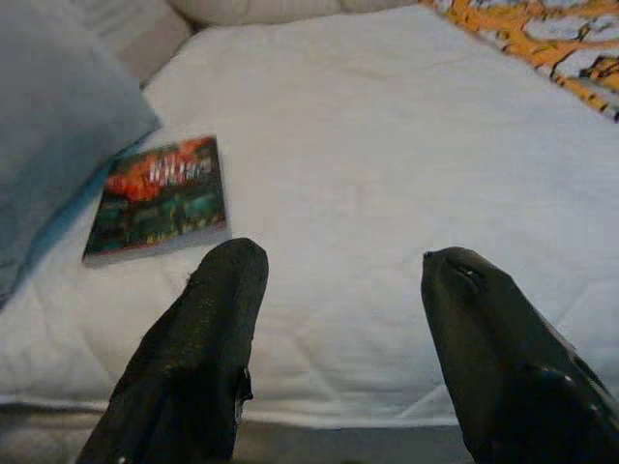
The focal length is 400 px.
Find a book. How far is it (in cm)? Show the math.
Pixel: (155, 196)
Edge pixels: (95, 214), (221, 185)
Span in pixels = sqrt((221 - 95)^2 + (214 - 185)^2) = 129 px
Actual span ≈ 14.1 cm
Distance = focal length * actual span / span in pixels = 400 * 14.1 / 129 = 43.7 cm
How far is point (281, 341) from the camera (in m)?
0.34
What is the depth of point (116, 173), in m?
0.50
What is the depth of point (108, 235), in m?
0.41
